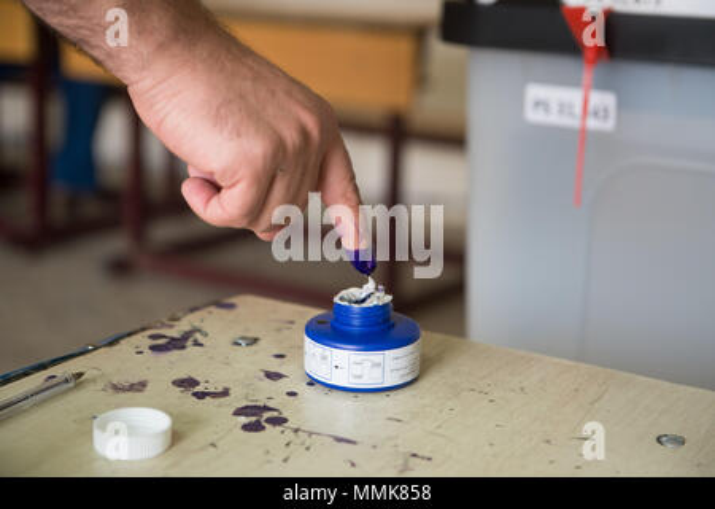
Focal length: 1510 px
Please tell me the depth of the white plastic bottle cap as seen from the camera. ~77.2 centimetres
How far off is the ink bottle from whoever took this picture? ~85.4 centimetres
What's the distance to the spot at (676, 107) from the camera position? ~105.0 centimetres
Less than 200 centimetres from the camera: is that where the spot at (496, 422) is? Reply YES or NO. YES
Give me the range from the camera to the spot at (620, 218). ~109.3 centimetres
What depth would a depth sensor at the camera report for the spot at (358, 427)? ~81.3 centimetres
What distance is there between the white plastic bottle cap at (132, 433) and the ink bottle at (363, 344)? ~14.9 centimetres
